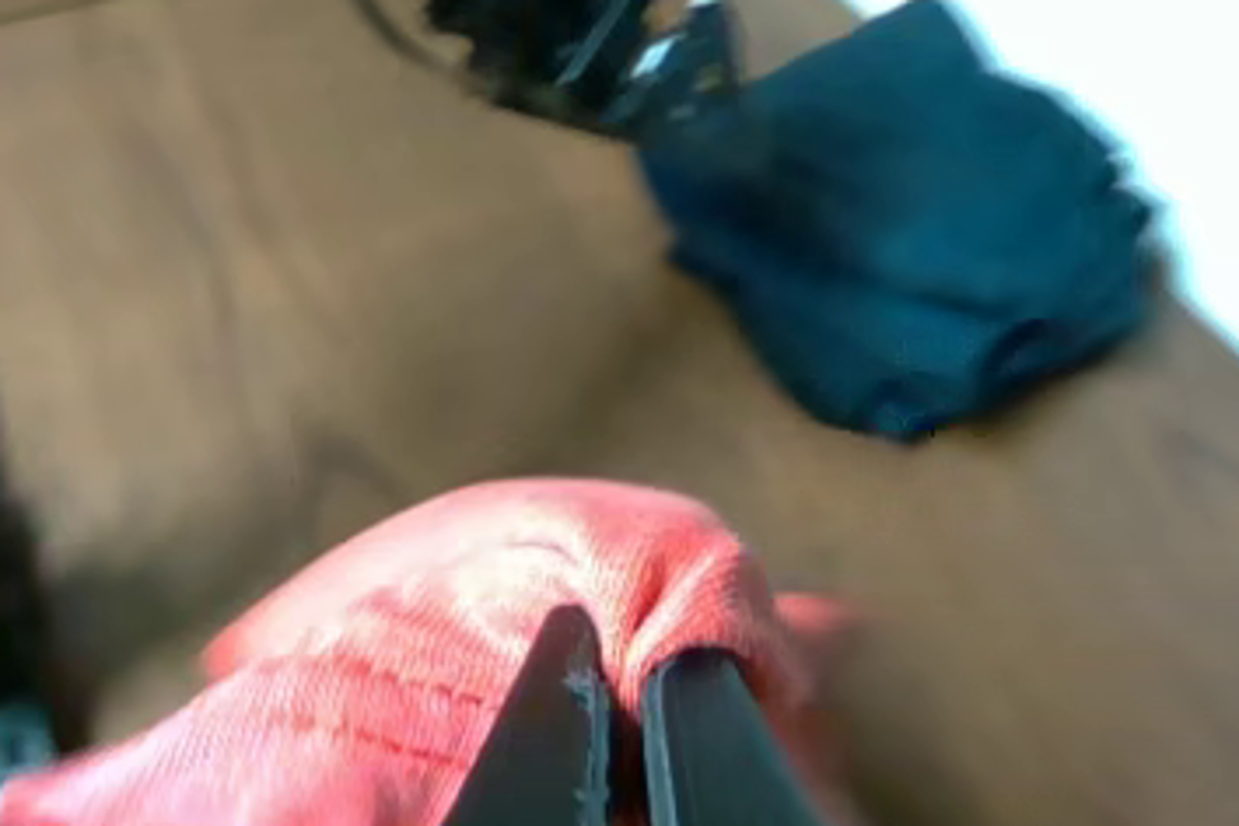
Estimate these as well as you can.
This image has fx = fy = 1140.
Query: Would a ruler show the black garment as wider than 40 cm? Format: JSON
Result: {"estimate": false}
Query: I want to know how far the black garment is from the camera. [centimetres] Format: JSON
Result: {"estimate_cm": 67.0}
